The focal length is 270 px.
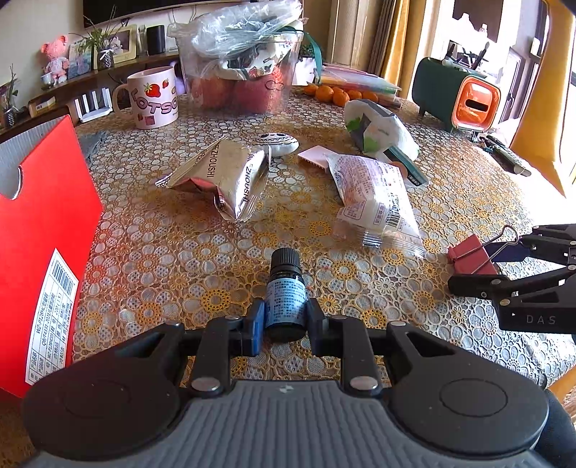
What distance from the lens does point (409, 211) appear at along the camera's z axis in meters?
0.206

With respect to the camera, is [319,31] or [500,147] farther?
[319,31]

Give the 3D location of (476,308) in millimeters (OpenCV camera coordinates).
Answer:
(159, 57, 177)

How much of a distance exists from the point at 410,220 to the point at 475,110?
481mm

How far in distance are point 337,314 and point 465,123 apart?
1.824ft

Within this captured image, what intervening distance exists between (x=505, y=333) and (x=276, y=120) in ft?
1.375

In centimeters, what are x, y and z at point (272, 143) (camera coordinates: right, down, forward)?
(-1.4, -10.4, 27.8)

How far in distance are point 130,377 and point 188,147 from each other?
0.328 metres

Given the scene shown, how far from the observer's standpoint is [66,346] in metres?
0.126

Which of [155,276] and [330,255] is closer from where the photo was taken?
[155,276]

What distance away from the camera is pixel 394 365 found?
7.6 cm

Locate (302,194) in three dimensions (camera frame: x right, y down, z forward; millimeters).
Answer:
(17, -45, 264)

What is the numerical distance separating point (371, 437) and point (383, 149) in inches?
12.43

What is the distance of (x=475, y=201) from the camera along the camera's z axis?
11.40 inches

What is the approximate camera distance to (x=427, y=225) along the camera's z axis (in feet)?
0.802

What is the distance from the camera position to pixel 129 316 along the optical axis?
158 millimetres

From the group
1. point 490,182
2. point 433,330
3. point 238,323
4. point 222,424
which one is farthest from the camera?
point 490,182

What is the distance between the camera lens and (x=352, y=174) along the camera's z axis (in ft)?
0.701

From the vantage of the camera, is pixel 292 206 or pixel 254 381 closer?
pixel 254 381

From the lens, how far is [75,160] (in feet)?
0.560

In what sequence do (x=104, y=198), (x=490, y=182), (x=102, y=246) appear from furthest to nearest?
(x=490, y=182) → (x=104, y=198) → (x=102, y=246)

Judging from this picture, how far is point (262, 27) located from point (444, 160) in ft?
1.185

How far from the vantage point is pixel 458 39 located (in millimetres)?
1156
